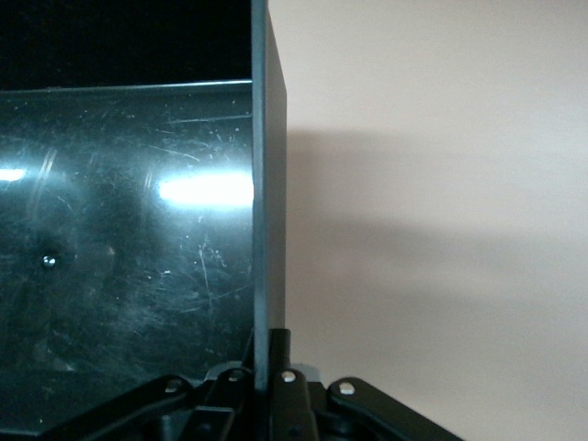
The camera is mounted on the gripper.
* **point [340, 395] z-depth:** 10.7 centimetres
* **range point [1, 136] to point [340, 395]:** 26.9 centimetres
* **point [441, 124] depth value:** 33.4 centimetres
